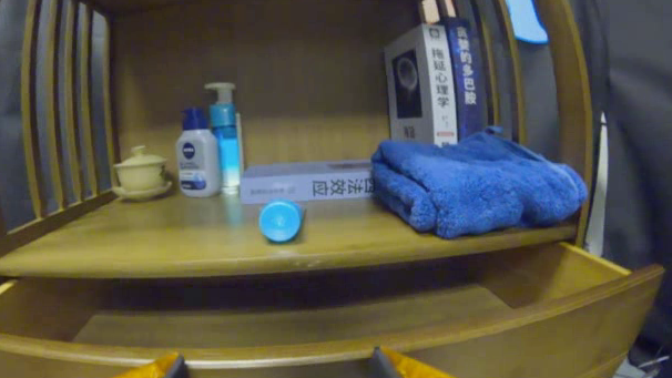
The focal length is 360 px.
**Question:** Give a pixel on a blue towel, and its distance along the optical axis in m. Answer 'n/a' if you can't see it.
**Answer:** (x=471, y=187), 0.26 m

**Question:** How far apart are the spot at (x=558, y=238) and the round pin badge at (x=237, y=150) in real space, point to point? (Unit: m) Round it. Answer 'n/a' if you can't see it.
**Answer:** n/a

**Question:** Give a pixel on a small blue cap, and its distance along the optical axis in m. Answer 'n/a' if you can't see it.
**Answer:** (x=280, y=222), 0.26 m

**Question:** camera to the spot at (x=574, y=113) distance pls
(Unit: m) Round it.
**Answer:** 0.28 m

